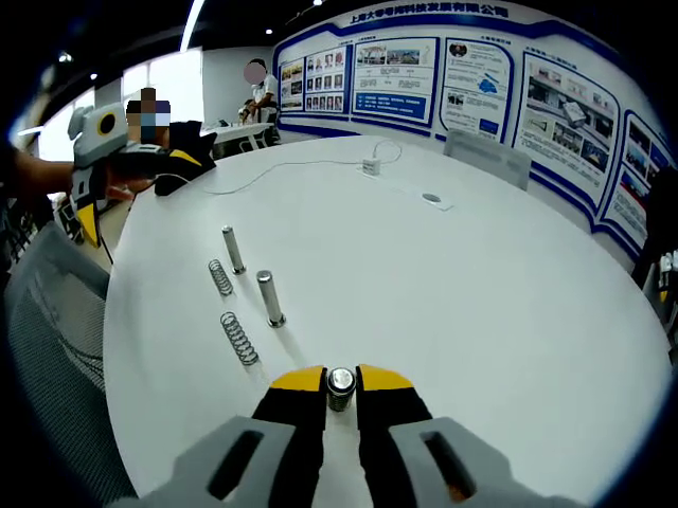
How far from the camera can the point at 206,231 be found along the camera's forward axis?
0.305 metres

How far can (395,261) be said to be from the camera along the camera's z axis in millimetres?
264

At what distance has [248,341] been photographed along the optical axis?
0.555 ft

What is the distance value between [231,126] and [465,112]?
261.3 centimetres

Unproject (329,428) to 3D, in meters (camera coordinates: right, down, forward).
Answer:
(-0.009, 0.115, 0.124)

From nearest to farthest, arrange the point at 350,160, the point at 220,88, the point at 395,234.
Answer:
the point at 395,234, the point at 350,160, the point at 220,88

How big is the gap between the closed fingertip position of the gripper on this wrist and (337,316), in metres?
0.077

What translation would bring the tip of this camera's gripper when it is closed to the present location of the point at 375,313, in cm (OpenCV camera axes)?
(2.7, -1.4, 7.9)

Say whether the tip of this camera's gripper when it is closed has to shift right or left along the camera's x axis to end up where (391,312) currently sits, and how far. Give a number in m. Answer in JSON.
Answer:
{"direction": "right", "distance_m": 0.042}

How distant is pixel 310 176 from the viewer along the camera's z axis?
49.1 cm

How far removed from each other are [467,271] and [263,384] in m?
0.261

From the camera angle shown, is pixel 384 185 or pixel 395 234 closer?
pixel 395 234

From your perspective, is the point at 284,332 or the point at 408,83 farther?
the point at 408,83

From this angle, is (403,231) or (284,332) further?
(403,231)

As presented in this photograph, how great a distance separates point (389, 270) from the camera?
25.2 cm

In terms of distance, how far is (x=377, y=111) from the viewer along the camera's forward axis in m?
2.201

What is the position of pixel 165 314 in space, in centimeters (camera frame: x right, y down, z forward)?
(-19.1, 5.7, 18.1)

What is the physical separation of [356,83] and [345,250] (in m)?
2.961

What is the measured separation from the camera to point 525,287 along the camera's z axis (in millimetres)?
236

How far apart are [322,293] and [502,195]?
25.36 inches

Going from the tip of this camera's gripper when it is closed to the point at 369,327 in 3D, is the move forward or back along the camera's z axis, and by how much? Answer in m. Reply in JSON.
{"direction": "forward", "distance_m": 0.067}

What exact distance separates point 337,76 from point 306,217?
318.1cm

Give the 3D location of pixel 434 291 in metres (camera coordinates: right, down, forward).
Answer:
(0.101, 0.032, 0.229)

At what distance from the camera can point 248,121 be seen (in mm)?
2120

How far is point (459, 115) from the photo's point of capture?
5.064 ft

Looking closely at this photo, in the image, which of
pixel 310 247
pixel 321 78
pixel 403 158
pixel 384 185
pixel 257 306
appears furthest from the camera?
pixel 321 78

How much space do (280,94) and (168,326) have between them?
15.971 ft
